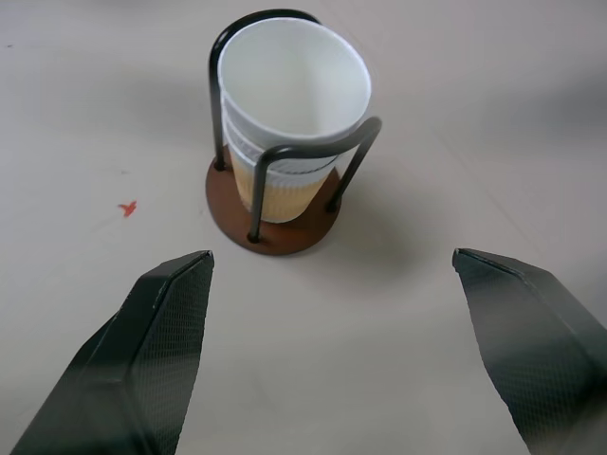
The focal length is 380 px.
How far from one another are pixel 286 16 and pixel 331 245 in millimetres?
156

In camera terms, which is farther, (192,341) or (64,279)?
(64,279)

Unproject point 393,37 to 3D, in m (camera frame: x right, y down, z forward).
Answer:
(0.095, -0.192, 0.375)

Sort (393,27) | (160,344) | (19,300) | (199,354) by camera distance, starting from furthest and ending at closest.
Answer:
(393,27) > (19,300) > (199,354) > (160,344)

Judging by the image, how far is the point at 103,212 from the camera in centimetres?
26.4

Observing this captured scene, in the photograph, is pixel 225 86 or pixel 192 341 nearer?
pixel 192 341

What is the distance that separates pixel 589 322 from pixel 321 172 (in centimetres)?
15.4

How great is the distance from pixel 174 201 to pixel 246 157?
0.340ft

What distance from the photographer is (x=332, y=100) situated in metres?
0.191

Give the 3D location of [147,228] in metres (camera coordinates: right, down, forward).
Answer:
(-0.107, 0.001, 0.265)

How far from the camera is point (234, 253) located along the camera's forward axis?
0.880ft

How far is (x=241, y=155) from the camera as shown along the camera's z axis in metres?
0.197

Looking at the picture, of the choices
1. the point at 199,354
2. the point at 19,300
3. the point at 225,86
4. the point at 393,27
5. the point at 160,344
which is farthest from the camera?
the point at 393,27

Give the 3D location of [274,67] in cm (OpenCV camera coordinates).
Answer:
(-1.2, -8.1, 18.9)

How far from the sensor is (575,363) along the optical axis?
0.201 feet

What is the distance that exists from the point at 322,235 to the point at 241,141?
115mm

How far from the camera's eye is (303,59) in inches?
7.54

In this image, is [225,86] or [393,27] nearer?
[225,86]

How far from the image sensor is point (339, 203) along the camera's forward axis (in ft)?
0.947

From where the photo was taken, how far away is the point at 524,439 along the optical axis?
7.3 cm

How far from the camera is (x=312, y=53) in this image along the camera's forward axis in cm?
19.1

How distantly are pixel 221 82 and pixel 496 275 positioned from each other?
142mm

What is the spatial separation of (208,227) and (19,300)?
127mm
